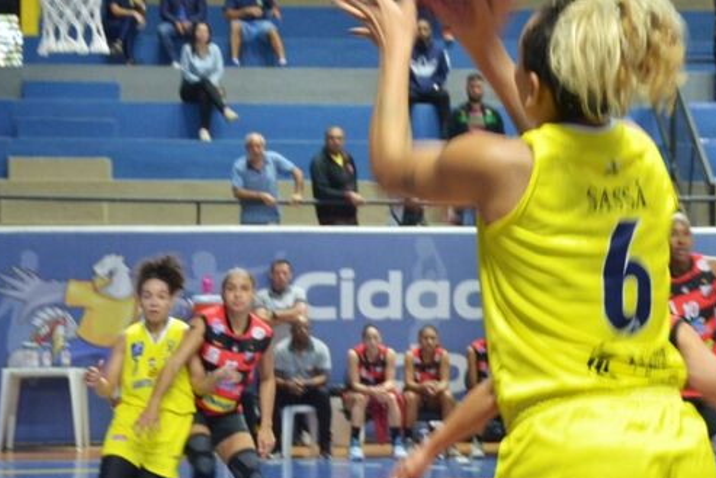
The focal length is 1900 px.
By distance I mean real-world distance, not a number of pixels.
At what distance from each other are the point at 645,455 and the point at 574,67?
75 cm

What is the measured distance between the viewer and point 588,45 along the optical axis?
11.8 feet

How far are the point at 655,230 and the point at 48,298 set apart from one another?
1455 cm

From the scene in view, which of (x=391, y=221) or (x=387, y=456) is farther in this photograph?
(x=391, y=221)

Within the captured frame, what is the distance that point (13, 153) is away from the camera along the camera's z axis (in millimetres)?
20055

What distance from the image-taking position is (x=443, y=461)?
16.8m

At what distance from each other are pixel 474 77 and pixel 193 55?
10.2 feet

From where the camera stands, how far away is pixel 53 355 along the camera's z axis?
17881 mm

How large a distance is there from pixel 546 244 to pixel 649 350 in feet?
1.02

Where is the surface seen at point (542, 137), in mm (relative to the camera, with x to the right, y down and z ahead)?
(361, -199, 3730)

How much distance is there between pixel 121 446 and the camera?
9.25 metres

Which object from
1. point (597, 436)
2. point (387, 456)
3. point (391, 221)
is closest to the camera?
point (597, 436)

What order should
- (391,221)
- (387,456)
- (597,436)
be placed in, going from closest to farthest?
(597,436), (387,456), (391,221)

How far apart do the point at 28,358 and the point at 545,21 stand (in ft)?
47.9

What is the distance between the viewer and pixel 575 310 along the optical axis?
12.3 feet

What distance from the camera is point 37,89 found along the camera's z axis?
21158 mm

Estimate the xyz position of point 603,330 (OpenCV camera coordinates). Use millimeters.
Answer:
(480, 179, 3742)

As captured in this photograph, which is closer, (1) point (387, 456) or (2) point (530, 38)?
(2) point (530, 38)

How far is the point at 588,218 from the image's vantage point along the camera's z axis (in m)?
3.75

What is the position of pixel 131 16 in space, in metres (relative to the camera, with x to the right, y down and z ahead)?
(-2.55, -2.50, 21.29)

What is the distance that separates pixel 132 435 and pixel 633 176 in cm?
577

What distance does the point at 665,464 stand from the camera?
364cm

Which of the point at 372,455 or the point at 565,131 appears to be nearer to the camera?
the point at 565,131
